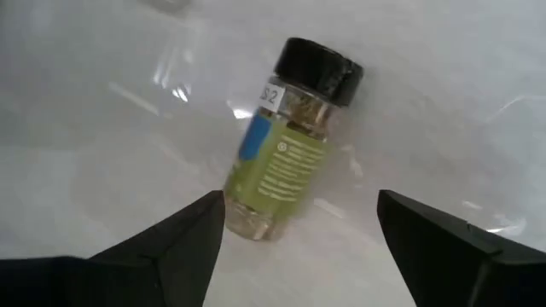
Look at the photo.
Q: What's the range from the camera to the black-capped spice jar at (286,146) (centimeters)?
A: approximately 13.8 cm
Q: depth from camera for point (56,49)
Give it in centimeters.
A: approximately 26.7 cm
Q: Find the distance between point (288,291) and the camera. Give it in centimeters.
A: approximately 18.8 cm
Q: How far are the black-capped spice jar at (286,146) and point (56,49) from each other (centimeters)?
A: approximately 27.3 cm
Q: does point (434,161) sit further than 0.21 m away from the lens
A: no
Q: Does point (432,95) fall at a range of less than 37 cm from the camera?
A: yes
